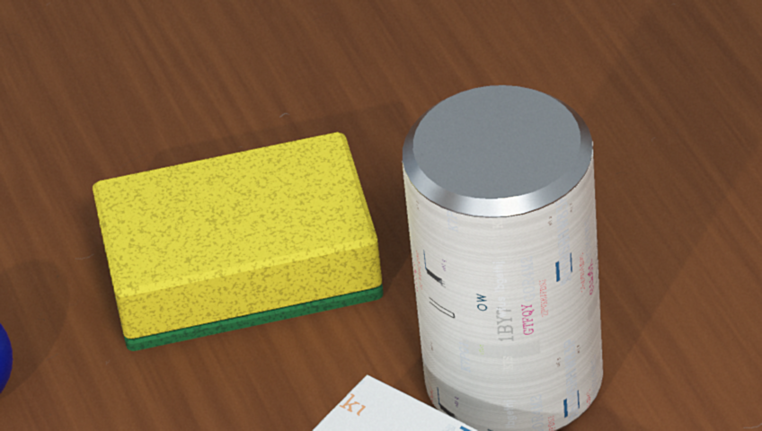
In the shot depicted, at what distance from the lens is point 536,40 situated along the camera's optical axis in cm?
129.1

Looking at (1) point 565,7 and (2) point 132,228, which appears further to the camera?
(1) point 565,7

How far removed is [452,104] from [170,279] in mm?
143

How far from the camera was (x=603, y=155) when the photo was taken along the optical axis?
1238 millimetres

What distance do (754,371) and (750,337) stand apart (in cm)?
1.7

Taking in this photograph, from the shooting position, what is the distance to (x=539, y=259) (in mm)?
1066

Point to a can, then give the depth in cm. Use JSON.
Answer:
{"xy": [505, 258], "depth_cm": 106.2}

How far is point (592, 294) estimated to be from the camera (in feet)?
3.62

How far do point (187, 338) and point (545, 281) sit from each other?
0.560ft

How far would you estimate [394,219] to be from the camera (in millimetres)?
1221

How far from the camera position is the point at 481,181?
105.5 cm

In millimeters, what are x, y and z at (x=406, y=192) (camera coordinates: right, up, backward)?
(9, 8, -1077)

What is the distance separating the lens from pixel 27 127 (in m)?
1.28

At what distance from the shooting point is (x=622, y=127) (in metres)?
1.25

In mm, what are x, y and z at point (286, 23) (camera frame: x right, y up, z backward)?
(-40, 81, -1312)

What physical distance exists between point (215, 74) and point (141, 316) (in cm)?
16.0

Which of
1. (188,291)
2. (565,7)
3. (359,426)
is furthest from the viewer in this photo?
(565,7)
